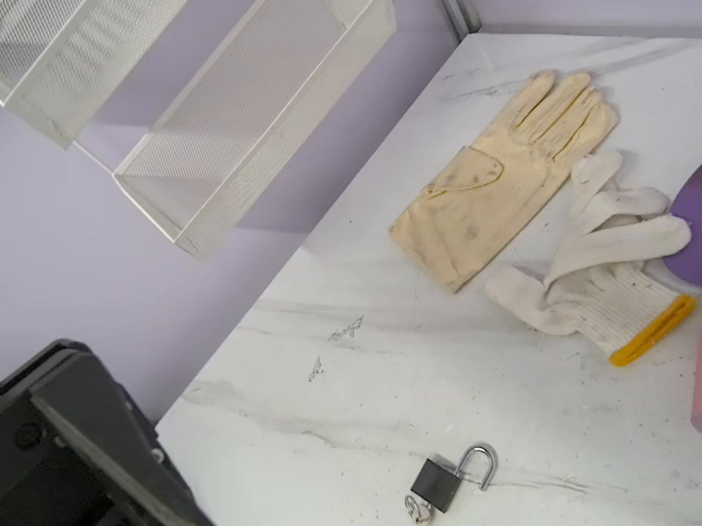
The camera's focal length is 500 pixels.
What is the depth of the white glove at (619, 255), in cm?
38.8
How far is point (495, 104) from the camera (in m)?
0.59
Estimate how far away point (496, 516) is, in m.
0.37
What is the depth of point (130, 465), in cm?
12.5
